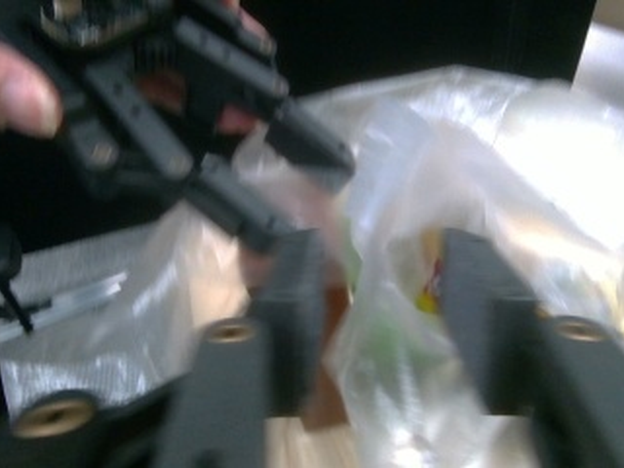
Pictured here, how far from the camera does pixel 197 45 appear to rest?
17.6cm

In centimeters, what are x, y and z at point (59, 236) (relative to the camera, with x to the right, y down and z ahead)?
(-74.8, 0.9, 131.4)

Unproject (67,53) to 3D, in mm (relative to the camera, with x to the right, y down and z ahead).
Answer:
(-85, -63, 154)

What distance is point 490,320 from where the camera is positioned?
7.2 centimetres

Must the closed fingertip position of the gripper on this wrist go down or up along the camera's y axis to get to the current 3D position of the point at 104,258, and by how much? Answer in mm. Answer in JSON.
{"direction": "down", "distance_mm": 77}

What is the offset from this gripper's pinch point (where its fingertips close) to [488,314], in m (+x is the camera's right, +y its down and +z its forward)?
(0.014, 0.008, -0.039)

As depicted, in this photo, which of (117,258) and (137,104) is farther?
(117,258)

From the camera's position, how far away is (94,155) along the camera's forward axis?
0.481ft

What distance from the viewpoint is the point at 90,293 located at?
138.9 cm

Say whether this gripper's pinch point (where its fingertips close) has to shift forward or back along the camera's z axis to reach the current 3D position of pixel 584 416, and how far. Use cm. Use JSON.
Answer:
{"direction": "back", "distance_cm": 6.1}

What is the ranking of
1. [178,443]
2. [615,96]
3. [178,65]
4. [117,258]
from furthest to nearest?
[615,96] > [117,258] > [178,65] > [178,443]

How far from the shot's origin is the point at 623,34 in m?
1.540

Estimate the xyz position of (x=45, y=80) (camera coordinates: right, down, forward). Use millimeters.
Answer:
(-89, -52, 149)

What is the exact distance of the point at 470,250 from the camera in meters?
0.089

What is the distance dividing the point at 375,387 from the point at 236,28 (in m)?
0.178

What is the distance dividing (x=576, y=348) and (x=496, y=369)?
1.5 cm

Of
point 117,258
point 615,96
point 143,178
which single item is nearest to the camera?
point 143,178

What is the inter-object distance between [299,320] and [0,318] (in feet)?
4.912

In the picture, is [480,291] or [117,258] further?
[117,258]

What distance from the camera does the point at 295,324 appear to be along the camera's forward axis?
0.074 meters

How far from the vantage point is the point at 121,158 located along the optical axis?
0.149 m

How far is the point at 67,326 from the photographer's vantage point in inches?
51.48

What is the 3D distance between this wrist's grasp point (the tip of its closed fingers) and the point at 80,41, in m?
0.128

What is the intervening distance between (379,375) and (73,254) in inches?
61.91

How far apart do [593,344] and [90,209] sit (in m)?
1.407

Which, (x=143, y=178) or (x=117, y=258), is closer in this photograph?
(x=143, y=178)

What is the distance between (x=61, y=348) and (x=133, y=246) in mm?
398
